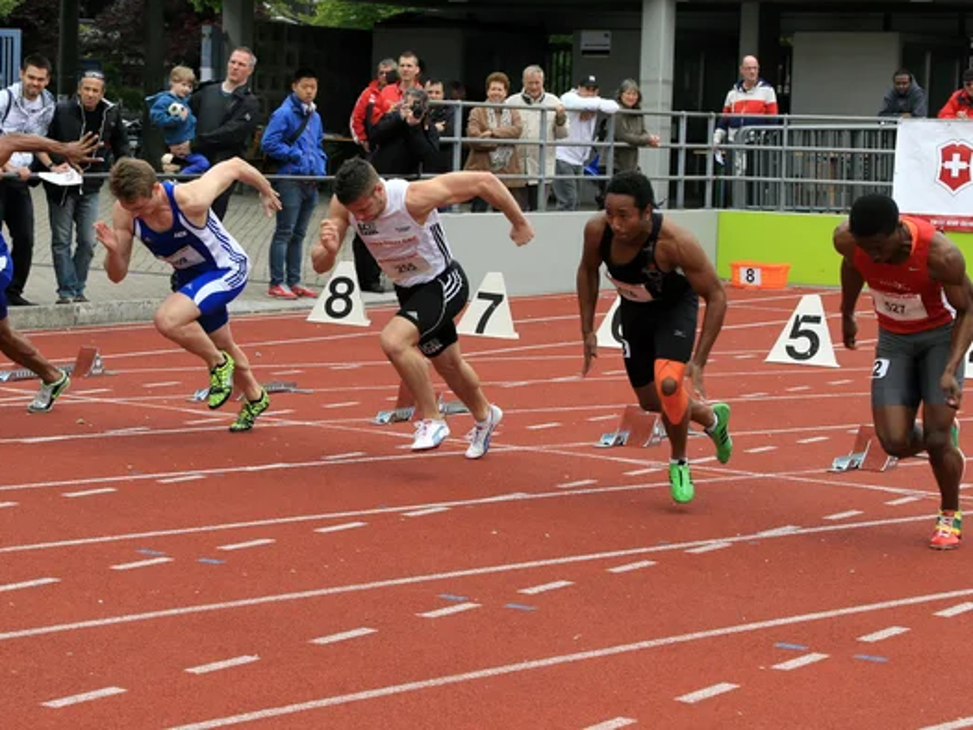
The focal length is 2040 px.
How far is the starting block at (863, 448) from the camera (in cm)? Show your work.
Edges: (830, 464), (897, 464)
Actual size ~ 36.8 cm
Apparent size = 897 - 830 = 67 px
Distance = focal length * actual size / apparent size = 2040 * 36.8 / 67 = 1120.5 cm
